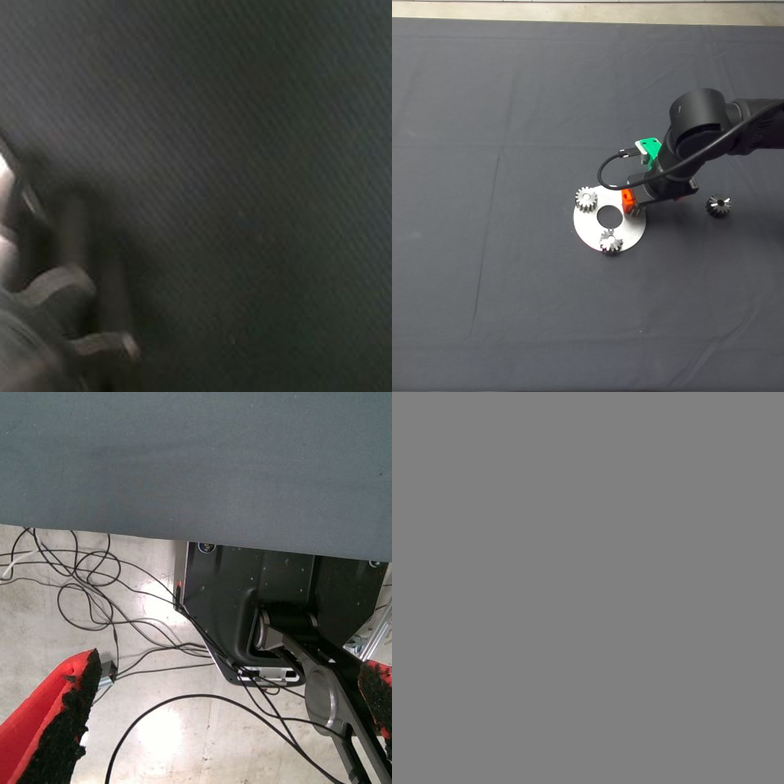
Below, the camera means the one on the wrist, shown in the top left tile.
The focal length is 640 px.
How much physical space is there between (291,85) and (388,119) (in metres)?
0.02

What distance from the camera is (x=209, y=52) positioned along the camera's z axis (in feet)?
0.34

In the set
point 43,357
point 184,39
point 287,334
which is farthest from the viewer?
point 287,334

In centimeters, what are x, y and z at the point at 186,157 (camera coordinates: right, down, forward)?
(-0.2, -0.6, 10.8)

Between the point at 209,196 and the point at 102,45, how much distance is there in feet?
0.10

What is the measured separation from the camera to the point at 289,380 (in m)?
0.13

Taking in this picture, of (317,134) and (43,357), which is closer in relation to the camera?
(43,357)

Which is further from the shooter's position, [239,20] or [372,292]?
[372,292]

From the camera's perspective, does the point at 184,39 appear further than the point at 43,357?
Yes

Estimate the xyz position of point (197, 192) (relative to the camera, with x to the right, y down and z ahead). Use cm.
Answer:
(0.0, 0.0, 11.0)

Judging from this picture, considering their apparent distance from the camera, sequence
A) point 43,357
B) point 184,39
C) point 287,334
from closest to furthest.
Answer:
point 43,357, point 184,39, point 287,334

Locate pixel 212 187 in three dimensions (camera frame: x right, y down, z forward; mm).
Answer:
(2, -1, 111)

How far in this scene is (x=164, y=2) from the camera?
0.326ft

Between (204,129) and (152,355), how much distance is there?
0.04 m

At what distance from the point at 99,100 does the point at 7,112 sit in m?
0.01

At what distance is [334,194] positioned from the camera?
0.12 meters

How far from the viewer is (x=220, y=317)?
0.12m

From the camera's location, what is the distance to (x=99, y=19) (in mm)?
98

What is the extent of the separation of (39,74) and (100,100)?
0.01m

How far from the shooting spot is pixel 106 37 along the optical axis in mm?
99

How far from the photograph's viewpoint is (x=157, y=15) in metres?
0.10

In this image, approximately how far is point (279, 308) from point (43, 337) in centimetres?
6.1

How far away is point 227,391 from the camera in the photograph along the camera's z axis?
0.12 m
